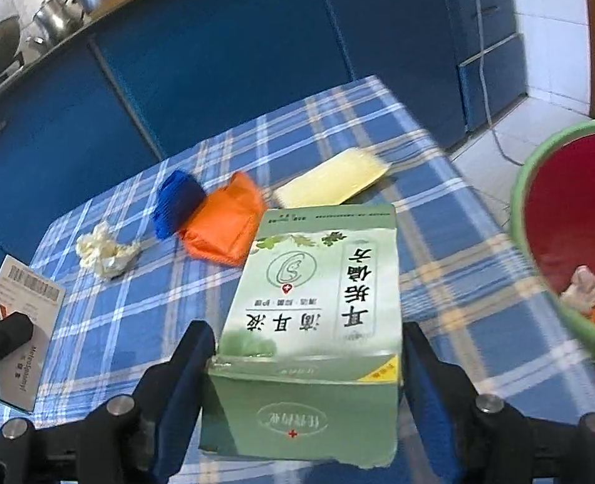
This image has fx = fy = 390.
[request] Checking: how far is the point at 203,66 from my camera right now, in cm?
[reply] roughly 66.5 centimetres
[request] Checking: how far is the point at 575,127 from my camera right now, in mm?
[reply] roughly 282 millimetres
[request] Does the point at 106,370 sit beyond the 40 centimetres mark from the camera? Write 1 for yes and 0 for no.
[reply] 0
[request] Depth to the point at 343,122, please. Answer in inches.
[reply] roughly 15.7 inches
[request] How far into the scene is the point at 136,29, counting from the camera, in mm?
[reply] roughly 567 millimetres
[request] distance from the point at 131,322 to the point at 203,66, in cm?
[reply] roughly 54.2 centimetres
